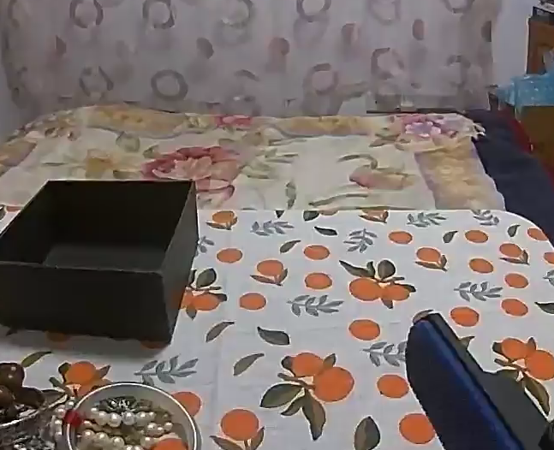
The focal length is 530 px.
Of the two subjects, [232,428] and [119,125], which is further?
[119,125]

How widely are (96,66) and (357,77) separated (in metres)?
1.140

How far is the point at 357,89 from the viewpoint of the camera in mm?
2197

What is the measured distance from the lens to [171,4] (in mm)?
2021

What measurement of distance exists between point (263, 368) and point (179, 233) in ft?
0.359

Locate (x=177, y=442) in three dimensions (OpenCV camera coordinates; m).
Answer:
(-0.050, 0.119, 0.265)

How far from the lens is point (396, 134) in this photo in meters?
1.413

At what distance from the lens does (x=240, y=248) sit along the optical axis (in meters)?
0.433

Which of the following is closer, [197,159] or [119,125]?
[197,159]

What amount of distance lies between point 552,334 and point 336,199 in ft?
2.626

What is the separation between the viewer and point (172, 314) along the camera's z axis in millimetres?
341

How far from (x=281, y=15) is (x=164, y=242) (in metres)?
1.844

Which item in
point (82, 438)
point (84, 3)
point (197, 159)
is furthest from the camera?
point (84, 3)

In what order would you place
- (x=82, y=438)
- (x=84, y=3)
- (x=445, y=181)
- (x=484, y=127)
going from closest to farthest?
(x=82, y=438) → (x=445, y=181) → (x=484, y=127) → (x=84, y=3)

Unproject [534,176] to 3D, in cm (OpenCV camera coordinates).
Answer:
(61.9, -10.0, 114.9)

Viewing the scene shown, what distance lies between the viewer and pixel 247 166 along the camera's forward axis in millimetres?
1267

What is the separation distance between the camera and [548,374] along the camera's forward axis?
0.298m

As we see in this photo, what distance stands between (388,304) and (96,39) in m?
2.097

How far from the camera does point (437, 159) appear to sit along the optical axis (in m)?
1.274

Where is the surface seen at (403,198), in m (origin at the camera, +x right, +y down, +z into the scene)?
(0.270, -0.051, 1.100)

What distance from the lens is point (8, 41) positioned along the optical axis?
2.075 m

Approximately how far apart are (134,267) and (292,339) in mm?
148
